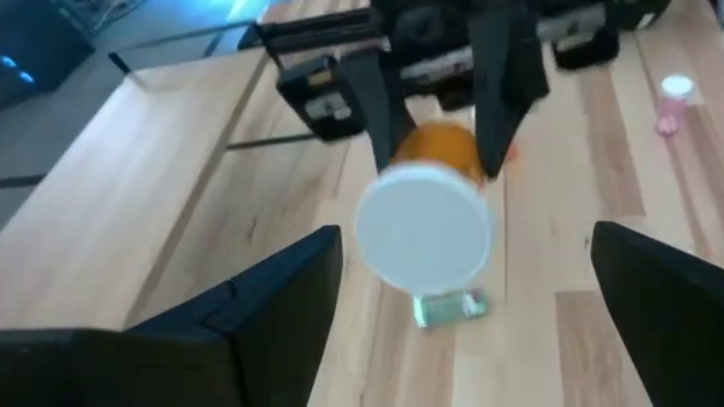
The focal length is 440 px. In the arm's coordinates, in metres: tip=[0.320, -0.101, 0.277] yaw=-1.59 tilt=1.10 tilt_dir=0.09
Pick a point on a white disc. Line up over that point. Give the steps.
White disc: pixel (425, 231)
Where the gripper would land: below the picture
Error right in the picture ~ -0.014 m
Error up in the picture ~ 0.020 m
Picture right, in the arm's axes = (cos(yaw), sin(yaw)) = (cos(-1.59), sin(-1.59)) = (-0.019, -1.000)
Picture up, in the arm's axes = (-sin(yaw), cos(yaw)) = (1.000, -0.019)
Move = error right * picture right + error up * picture up = -0.014 * (-0.019, -1.000) + 0.020 * (1.000, -0.019) = (0.020, 0.014) m
Goal = tip + move = (0.320, -0.101) + (0.020, 0.014) = (0.340, -0.087) m
Distance to move = sqrt(0.020**2 + 0.014**2) = 0.024 m
Lined up before moving (within 0.02 m)? 0.024 >= 0.02, so no
